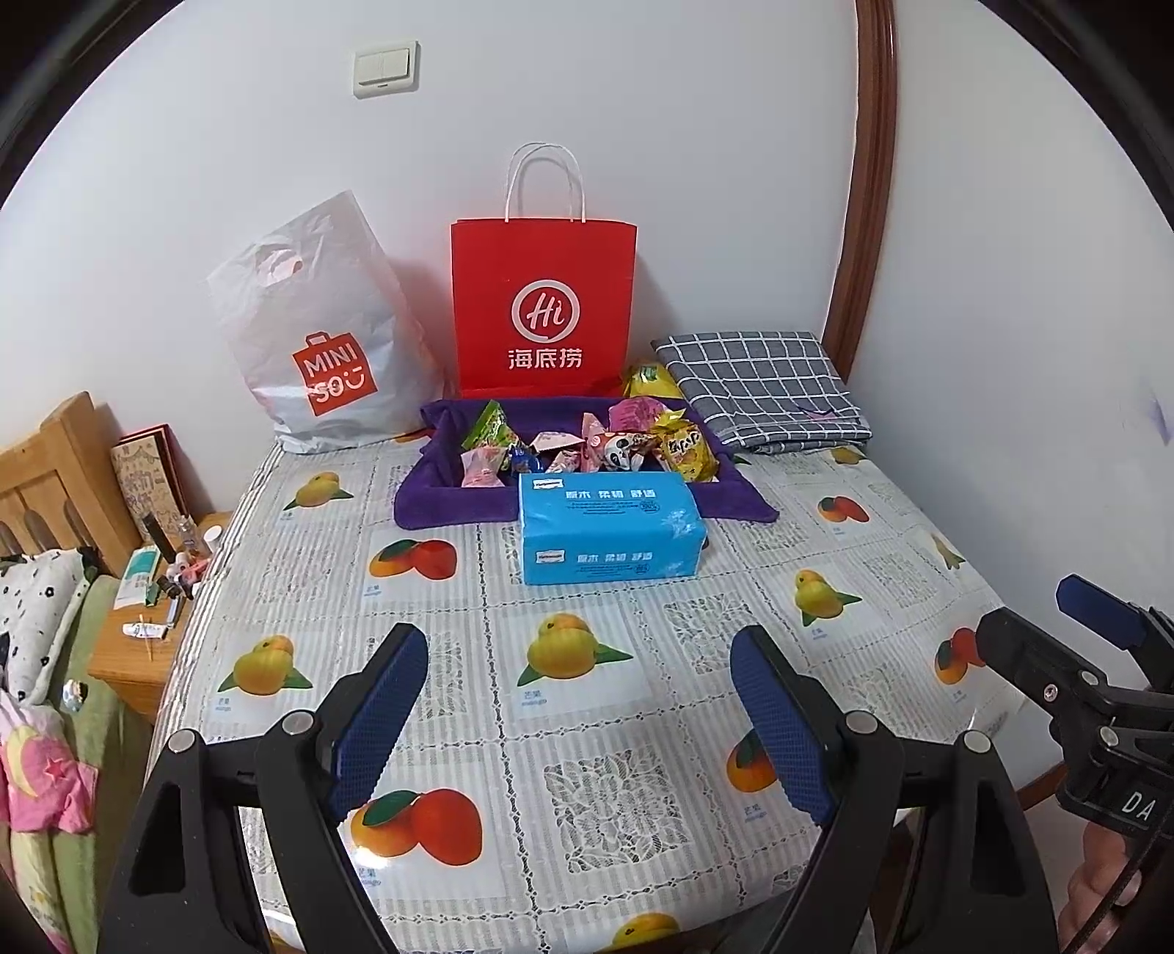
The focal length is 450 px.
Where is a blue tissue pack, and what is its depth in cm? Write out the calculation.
Location: (588, 528)
Opposite edges: (521, 529), (702, 524)
Span in the image = √((702 - 521)² + (529 - 524)²) = 181 px
Real span ≈ 15.1 cm
Distance = focal length · real span / span in the image = 450 · 15.1 / 181 = 37.5 cm
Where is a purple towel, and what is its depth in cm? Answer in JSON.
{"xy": [430, 498], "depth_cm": 41.8}
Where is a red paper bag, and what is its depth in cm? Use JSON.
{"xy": [540, 289], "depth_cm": 50.2}
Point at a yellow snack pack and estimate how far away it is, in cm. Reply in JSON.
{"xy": [687, 452], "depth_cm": 46.0}
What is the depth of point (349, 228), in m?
0.37
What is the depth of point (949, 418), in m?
0.55
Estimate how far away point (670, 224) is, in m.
0.58
